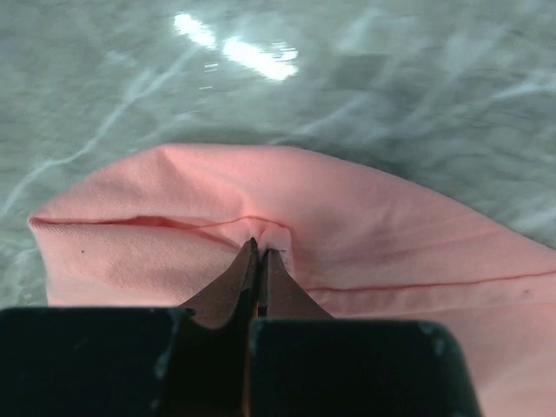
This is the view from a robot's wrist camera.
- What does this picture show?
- A dark two-fingered gripper is at a folded piece of pink fabric lying on a shiny, marble-patterned surface.
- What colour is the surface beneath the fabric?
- The surface is greyish green with paler, whitish veins.
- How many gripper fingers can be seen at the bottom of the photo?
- Two fingers
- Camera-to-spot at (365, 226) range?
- From the viewpoint of this photo, the spot at (365, 226) is 14.3cm away.
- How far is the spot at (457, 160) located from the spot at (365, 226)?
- The real-world distance between the spot at (457, 160) and the spot at (365, 226) is approximately 4.7cm.
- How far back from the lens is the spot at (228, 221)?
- Looking through the camera, the spot at (228, 221) is about 14.7cm away.
